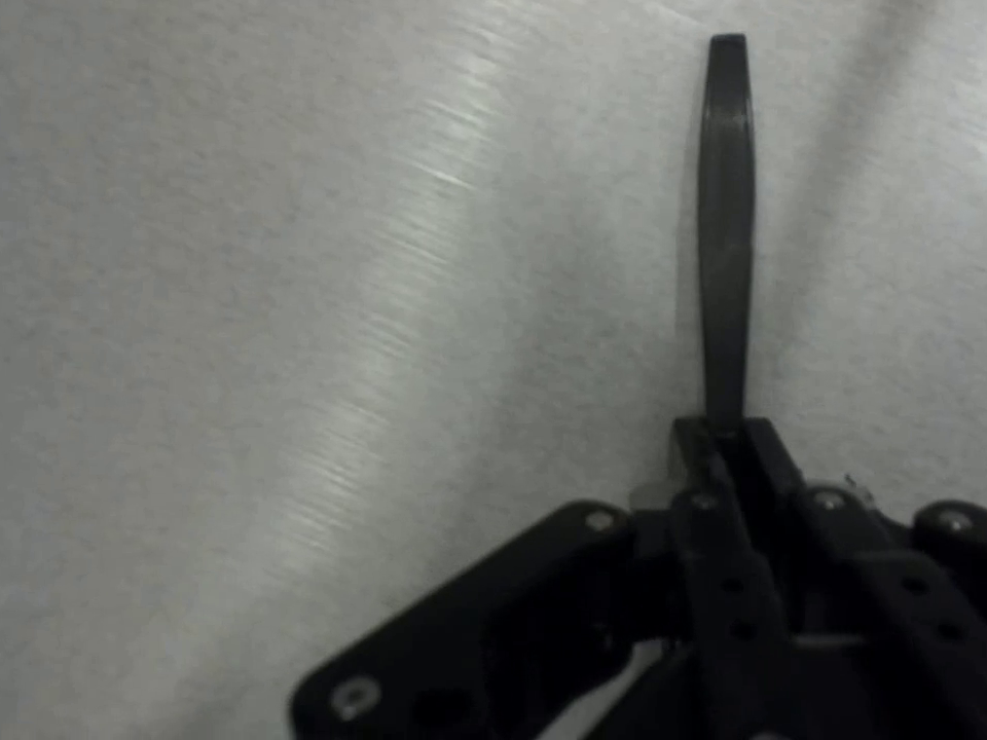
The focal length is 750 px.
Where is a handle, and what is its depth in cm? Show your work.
Position in the image: (727, 227)
Edge pixels: (697, 233), (754, 233)
Size in the image = 754 - 697 = 57 px
True size ~ 1.2 cm
Depth = focal length * true size / size in the image = 750 * 1.2 / 57 = 15.8 cm
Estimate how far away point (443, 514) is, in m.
0.182
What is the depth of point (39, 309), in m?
0.184
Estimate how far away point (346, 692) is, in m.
0.086
